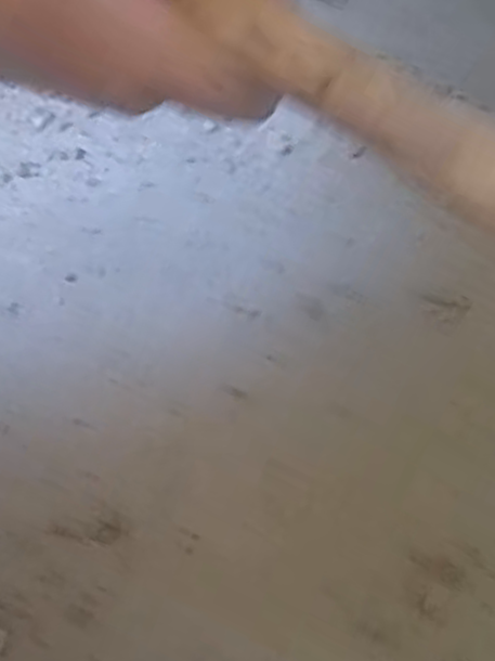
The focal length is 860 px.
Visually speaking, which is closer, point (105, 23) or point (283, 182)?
point (105, 23)

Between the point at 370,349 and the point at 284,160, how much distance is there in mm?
114

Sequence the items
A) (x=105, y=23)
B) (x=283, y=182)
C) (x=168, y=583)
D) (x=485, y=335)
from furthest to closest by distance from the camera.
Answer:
(x=283, y=182)
(x=485, y=335)
(x=168, y=583)
(x=105, y=23)

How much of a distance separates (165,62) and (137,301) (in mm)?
189

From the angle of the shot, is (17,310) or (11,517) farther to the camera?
(17,310)

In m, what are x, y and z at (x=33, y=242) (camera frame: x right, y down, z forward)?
(-0.112, -0.046, 0.446)

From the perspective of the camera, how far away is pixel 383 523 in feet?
1.223

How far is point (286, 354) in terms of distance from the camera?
16.19 inches

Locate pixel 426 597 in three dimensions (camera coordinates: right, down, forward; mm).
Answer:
(74, 110, 356)

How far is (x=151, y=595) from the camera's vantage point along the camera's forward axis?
36.3cm

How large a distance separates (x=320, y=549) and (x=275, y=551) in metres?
0.019

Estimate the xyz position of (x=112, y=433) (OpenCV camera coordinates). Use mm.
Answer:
(-63, 48, 398)

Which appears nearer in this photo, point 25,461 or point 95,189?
point 25,461

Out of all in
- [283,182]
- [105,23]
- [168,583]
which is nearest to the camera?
[105,23]

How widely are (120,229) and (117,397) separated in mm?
93

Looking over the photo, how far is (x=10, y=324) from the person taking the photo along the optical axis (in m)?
0.426

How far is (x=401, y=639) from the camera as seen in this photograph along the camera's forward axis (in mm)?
349

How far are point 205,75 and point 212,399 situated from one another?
0.186 m

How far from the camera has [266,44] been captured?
0.790 ft

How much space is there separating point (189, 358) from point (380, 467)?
104mm

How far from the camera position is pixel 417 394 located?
0.400m

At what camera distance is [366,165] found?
442 mm

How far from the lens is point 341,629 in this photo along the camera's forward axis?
35.2 cm
